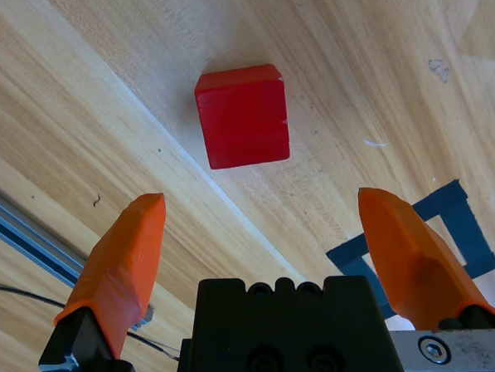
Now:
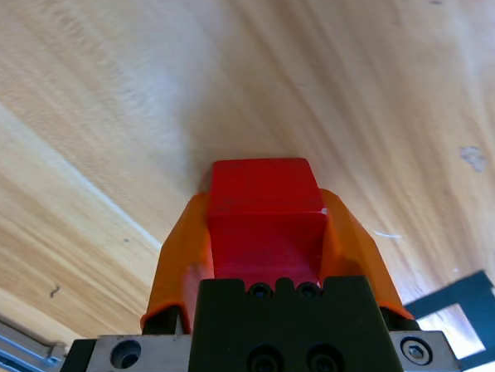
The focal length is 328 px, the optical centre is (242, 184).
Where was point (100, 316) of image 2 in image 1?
hidden
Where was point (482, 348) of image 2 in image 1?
[464, 262]
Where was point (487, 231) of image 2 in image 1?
[457, 139]
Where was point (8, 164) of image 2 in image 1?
[69, 78]
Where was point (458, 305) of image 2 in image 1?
[439, 216]
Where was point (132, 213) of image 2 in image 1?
[165, 123]
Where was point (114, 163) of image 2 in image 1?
[153, 76]
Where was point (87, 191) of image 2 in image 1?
[130, 102]
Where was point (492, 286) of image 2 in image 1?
[466, 196]
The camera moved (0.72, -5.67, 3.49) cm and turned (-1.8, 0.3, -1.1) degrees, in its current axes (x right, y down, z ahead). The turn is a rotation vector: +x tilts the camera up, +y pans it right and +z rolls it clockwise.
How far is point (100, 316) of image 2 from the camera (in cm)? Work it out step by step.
Same point in image 1: hidden, so can't triangulate
Estimated depth: about 19.4 cm
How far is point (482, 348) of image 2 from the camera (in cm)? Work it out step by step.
Same point in image 1: (464, 262)
Lens distortion: small
With the camera's turn undone = (464, 262) rotated by (1.8, -0.3, 1.1) degrees = (459, 255)
Parallax in y = 255 - 348 = -93 px
Pixels from centre = 255 - 184 = 71 px
Depth = (focal length * move down - pixels from centre * move ahead) / parallax = (328 * (-5.67) - 71 * 3.49) / (-93) = (-1859.76 - 247.79) / (-93) = -2107.55 / (-93) = 22.7 cm
